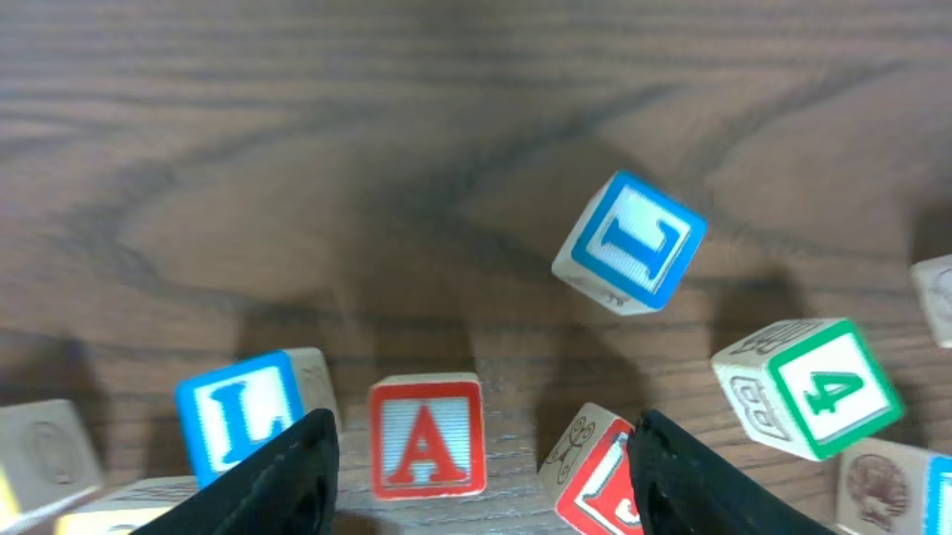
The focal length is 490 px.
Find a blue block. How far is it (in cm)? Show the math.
Pixel: (240, 403)
Endpoints: (184, 436), (300, 399)
Size in pixels = √((300 − 184)² + (436 − 399)²) = 122 px
Actual size ≈ 3.1 cm
Distance from the camera = focal length × actual size / size in pixels = 490 × 3.1 / 122 = 12.5 cm
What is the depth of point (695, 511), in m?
0.063
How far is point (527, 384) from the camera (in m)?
0.157
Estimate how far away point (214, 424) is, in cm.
12.3
